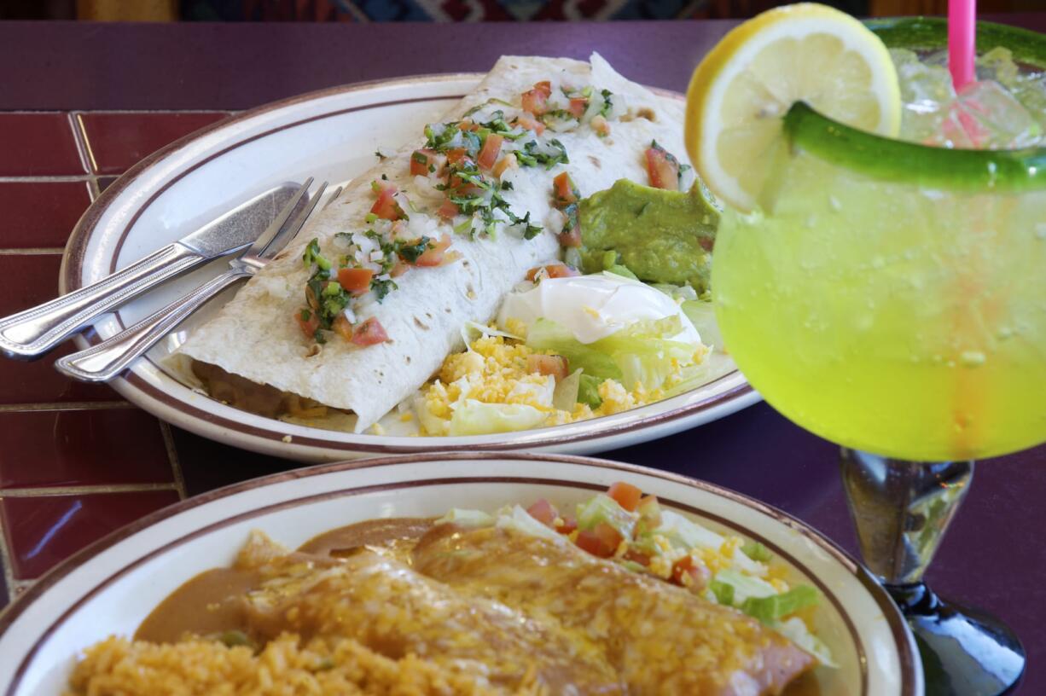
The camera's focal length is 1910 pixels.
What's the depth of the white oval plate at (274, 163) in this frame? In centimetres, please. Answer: Roughly 89.7 centimeters.
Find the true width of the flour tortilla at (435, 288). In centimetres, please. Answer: Looks like 7.7 centimeters.
